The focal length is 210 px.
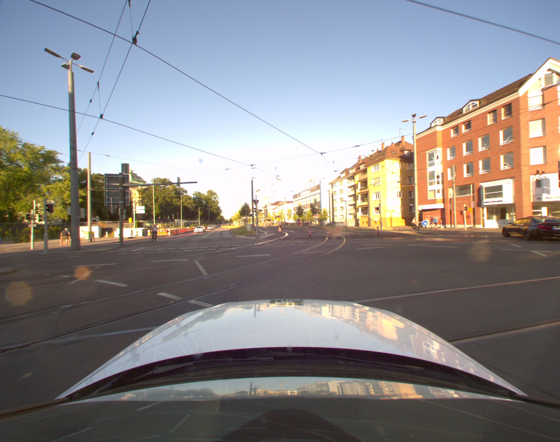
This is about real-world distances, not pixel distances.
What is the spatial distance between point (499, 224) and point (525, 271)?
33017 mm

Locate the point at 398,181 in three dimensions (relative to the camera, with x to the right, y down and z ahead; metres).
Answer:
(25.24, -8.22, 46.09)

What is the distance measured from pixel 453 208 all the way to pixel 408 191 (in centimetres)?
1400

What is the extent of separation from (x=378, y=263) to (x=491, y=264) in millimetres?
3174

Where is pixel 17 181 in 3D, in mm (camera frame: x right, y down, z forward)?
(-53019, -7439, 41649)

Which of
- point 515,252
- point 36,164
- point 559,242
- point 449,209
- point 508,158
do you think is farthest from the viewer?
point 36,164

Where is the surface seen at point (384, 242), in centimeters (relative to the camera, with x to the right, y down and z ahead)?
(623, 140, 1298)

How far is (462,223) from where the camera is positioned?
32.4 meters

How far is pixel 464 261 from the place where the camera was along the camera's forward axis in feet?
22.9

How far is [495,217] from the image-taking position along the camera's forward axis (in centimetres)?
3192

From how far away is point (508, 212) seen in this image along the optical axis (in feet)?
99.6

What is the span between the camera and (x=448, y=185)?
113 feet

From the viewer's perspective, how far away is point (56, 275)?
714 cm

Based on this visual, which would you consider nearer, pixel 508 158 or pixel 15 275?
pixel 15 275

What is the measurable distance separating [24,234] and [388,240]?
5135cm

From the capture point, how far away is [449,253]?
8436 mm

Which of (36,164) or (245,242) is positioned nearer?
(245,242)

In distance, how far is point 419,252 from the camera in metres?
8.89

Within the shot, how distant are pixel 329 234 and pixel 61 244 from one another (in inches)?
1232

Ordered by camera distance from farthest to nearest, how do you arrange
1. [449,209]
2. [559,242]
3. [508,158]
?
[449,209] > [508,158] > [559,242]

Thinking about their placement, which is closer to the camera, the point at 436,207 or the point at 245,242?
the point at 245,242

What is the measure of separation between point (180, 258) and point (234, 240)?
978 cm

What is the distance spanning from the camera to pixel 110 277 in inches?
249
